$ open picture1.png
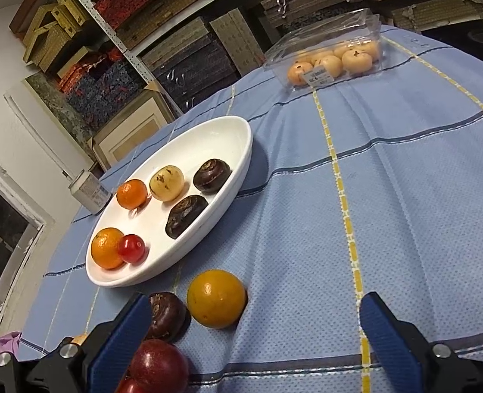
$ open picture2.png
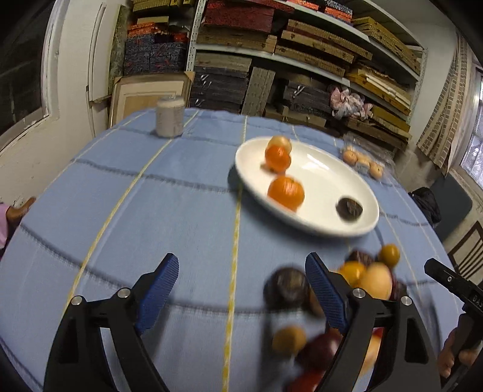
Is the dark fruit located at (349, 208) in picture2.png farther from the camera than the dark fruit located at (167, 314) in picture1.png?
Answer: Yes
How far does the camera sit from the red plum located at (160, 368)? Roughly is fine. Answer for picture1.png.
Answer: Roughly 13 centimeters
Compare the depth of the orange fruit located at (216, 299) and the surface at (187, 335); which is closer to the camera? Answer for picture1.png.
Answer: The orange fruit located at (216, 299)
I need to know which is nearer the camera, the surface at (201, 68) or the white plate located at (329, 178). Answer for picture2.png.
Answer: The white plate located at (329, 178)
